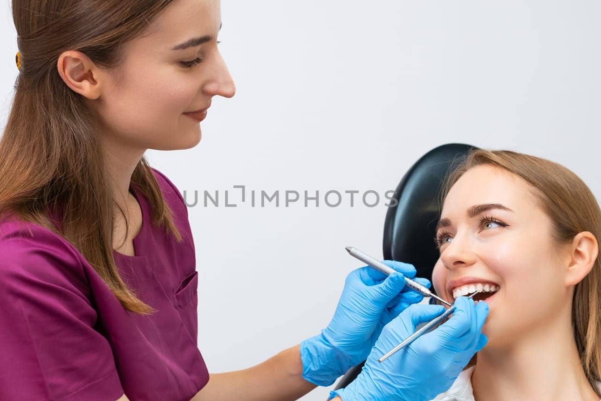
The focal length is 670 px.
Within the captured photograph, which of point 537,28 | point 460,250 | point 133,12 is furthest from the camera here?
point 537,28

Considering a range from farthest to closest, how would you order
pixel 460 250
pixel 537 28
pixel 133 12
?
pixel 537 28 > pixel 460 250 > pixel 133 12

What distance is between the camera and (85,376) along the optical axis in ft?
2.99

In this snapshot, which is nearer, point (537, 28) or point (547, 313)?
point (547, 313)

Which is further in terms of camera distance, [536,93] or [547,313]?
[536,93]

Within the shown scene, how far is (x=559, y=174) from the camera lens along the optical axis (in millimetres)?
1320

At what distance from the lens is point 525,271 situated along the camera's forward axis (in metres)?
1.21

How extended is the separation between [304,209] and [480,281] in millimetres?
1055

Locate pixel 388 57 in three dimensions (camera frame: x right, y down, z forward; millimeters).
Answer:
(291, -475, 2227)

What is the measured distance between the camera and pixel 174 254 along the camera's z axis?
1.30 m

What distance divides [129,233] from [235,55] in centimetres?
119

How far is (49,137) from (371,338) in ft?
2.43

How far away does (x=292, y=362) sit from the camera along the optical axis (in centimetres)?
136

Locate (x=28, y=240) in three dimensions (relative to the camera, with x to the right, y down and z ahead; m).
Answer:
(-0.37, 0.05, 0.90)

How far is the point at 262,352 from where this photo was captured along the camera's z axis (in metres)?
2.27

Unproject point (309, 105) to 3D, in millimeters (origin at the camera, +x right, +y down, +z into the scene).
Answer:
(28, -315, 2229)

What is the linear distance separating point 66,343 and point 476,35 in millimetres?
1762

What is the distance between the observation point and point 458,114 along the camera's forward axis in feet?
7.34

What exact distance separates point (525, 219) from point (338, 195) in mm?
1027

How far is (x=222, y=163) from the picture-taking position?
7.38 feet

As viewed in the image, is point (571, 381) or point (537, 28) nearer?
point (571, 381)

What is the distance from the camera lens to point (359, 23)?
2.22 metres

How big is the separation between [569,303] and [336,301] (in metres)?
1.00
